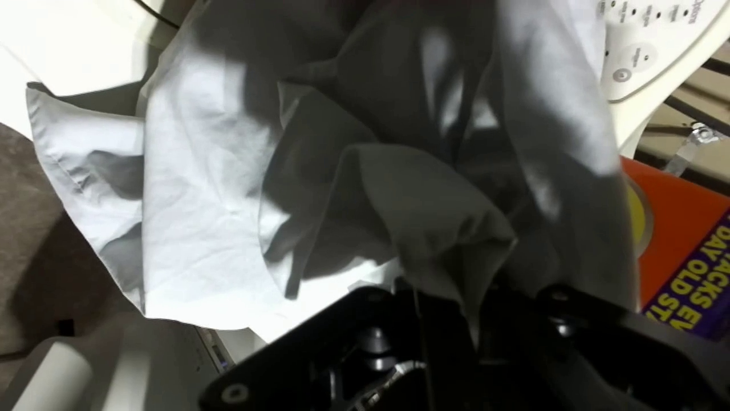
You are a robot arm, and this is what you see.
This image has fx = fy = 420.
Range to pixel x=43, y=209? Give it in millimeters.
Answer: Depth: 1074 millimeters.
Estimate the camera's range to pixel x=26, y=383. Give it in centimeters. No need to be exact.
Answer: Roughly 72 centimeters.
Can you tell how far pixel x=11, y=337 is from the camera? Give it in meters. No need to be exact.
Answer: About 1.18 meters.
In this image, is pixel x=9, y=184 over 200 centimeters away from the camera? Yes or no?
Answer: No.
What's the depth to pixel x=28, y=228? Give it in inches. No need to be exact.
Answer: That's 42 inches.
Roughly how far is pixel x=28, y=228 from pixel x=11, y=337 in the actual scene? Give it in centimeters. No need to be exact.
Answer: roughly 36 centimeters
